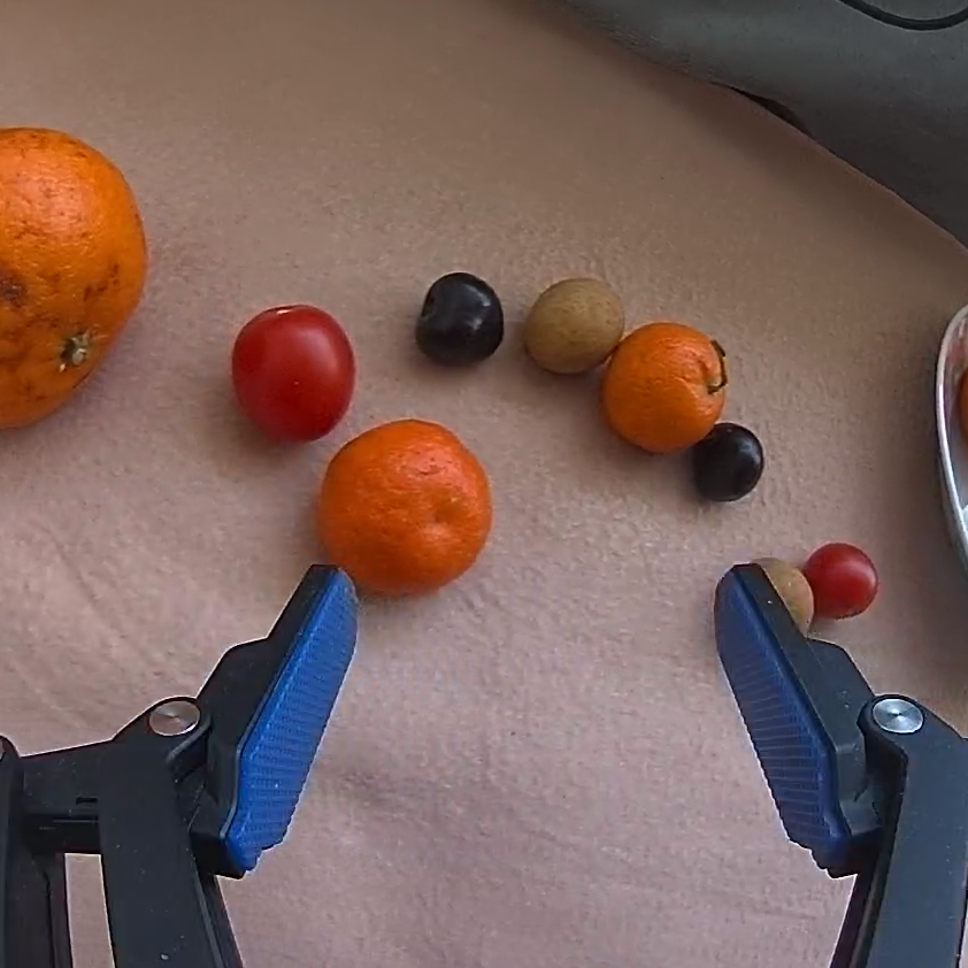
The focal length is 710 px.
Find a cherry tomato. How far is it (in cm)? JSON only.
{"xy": [291, 359], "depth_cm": 15.6}
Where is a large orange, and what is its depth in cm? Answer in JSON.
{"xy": [406, 499], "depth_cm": 15.0}
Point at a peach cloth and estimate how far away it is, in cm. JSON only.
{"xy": [539, 898], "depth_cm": 14.8}
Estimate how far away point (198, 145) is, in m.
0.190
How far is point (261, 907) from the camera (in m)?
0.124
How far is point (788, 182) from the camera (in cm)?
29.0
